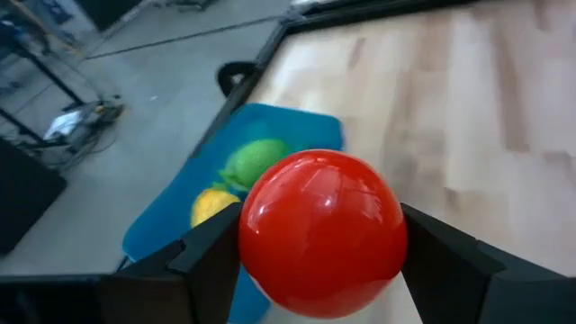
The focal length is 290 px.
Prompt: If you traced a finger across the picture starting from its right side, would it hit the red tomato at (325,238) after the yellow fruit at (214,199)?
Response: no

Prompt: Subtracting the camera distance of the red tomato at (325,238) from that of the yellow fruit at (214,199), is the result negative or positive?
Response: positive

